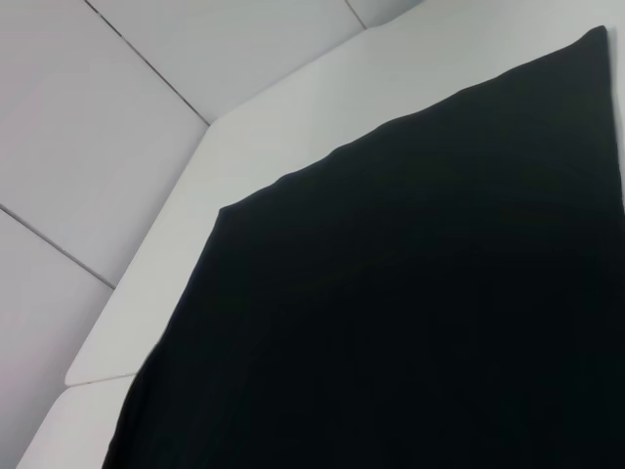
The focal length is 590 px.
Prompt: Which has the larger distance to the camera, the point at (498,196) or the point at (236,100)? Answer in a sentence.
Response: The point at (236,100) is more distant.

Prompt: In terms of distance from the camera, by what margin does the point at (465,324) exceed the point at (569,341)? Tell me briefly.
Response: Around 6.0 centimetres, I think.

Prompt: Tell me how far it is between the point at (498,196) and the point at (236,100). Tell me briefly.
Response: About 74.8 centimetres apart.

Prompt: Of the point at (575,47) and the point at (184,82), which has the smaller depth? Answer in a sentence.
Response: I'd say the point at (575,47).

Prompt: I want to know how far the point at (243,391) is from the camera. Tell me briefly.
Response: Depth: 53.7 centimetres.

